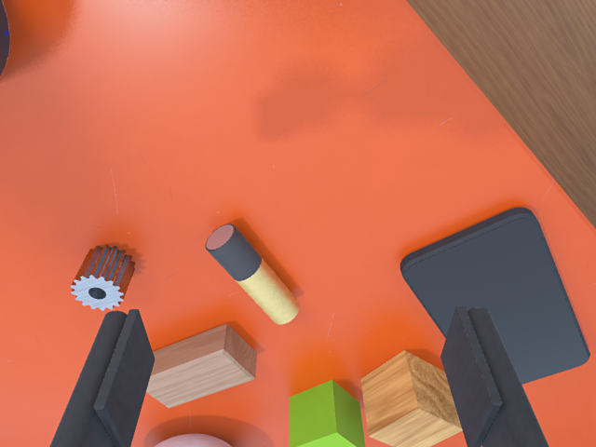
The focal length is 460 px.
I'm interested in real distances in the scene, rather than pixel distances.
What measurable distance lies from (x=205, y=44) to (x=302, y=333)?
0.18 m

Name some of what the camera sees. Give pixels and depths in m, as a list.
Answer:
- block [201,366]: 0.273 m
- battery [252,273]: 0.232 m
- gear [105,276]: 0.226 m
- phone [506,285]: 0.253 m

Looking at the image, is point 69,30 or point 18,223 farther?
point 18,223

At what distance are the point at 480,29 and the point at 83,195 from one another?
1.07 m

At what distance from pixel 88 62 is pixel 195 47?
0.04m

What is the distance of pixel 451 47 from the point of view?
1071 mm

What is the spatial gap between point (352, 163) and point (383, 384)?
16.4 centimetres

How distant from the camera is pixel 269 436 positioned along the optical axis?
371 mm

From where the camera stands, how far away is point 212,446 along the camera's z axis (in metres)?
0.34

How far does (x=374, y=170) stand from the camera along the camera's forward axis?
0.21m

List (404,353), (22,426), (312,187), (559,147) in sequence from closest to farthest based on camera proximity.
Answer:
(312,187)
(404,353)
(22,426)
(559,147)

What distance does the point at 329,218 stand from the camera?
23.2cm

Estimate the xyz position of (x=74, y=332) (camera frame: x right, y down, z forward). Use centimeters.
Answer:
(-14.0, 6.9, 28.5)

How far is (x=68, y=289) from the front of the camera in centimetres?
26.1

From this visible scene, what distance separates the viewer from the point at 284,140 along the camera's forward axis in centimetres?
20.4

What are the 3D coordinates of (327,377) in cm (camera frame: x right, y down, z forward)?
(2.1, 10.8, 32.0)

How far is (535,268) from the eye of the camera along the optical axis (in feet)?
0.81

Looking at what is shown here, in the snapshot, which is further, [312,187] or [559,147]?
[559,147]
